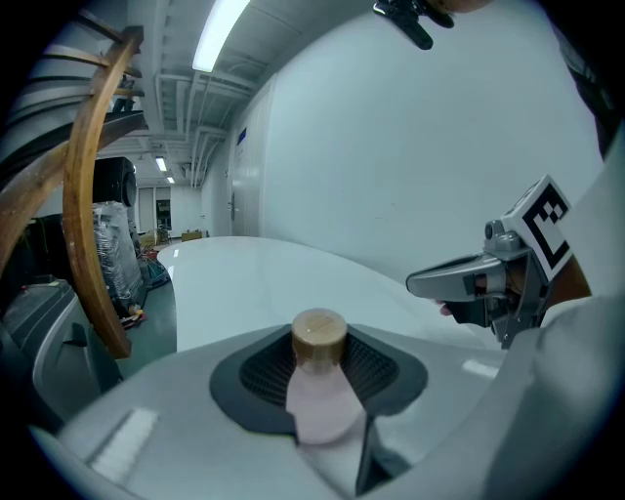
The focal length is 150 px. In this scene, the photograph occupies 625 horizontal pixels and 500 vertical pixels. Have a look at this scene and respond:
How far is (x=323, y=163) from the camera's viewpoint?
1.863ft

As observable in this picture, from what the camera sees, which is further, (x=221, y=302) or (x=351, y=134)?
(x=351, y=134)

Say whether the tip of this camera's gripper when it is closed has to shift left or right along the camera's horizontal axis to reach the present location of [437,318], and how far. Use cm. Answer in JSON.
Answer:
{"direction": "right", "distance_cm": 22.3}

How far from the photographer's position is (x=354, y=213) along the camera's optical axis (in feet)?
1.67

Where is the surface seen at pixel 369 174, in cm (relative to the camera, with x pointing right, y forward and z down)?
(18.2, 44.3, -26.1)

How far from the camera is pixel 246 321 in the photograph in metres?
0.20

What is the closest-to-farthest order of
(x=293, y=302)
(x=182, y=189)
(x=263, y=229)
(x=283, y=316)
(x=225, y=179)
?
1. (x=283, y=316)
2. (x=293, y=302)
3. (x=263, y=229)
4. (x=225, y=179)
5. (x=182, y=189)

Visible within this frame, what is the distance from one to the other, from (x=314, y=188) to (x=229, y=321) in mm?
593

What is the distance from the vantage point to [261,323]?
206 mm

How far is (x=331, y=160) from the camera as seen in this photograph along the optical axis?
53.8 cm

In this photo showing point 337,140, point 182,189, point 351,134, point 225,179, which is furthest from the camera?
point 182,189

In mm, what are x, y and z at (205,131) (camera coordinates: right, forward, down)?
(-1558, 1459, -1726)

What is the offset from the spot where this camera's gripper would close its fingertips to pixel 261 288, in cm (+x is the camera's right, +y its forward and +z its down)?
(-12.5, 19.6, 2.6)

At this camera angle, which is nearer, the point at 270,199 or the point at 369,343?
the point at 369,343

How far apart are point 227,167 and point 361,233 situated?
2.04m

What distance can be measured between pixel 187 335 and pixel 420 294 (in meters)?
0.32

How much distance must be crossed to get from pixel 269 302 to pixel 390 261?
0.38 m

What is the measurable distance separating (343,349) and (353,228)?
48.1cm

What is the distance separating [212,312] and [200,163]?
3.94 metres

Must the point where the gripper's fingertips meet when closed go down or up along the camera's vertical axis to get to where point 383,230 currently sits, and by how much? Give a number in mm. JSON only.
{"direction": "up", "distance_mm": 121}

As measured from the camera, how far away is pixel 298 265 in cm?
45.8

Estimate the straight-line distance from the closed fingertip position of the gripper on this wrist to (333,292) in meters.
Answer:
0.21

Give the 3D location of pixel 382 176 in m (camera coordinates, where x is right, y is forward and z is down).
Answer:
(0.213, 0.415, -0.242)

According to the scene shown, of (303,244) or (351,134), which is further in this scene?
(303,244)

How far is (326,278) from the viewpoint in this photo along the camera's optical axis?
0.37m

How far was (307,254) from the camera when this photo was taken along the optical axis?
0.57 m

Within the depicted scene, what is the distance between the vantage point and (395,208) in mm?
404
